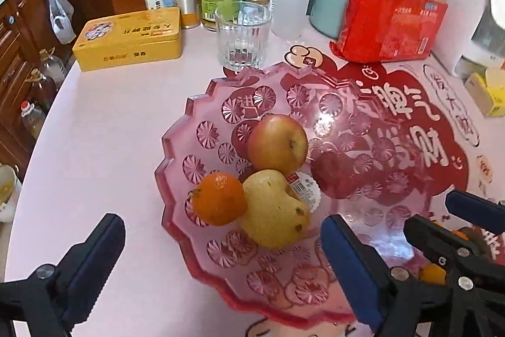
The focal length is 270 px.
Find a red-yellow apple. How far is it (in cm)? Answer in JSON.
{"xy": [278, 143], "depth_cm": 24.6}
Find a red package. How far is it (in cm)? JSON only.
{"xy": [393, 22], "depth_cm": 34.5}
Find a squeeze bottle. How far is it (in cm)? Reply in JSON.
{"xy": [290, 1], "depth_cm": 39.4}
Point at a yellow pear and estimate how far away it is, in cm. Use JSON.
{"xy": [275, 208], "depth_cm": 20.5}
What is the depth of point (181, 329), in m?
0.202
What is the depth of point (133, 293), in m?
0.221
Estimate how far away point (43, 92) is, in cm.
112.1
